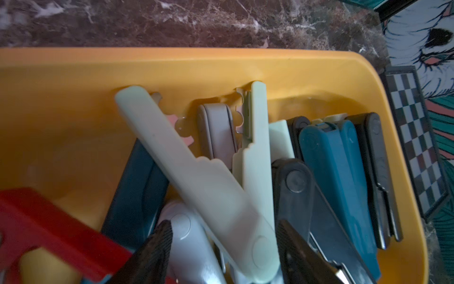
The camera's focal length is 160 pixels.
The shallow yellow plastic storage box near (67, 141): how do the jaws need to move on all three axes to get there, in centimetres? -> left by 11.4cm, up by 3.3cm, forward by 4.0cm
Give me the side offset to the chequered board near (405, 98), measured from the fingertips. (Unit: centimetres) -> right by 33.3cm
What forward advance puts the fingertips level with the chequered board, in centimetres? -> 22.5cm
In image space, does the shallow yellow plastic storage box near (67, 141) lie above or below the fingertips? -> above
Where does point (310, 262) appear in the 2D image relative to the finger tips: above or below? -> below
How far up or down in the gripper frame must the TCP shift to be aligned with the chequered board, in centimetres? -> up by 1.7cm
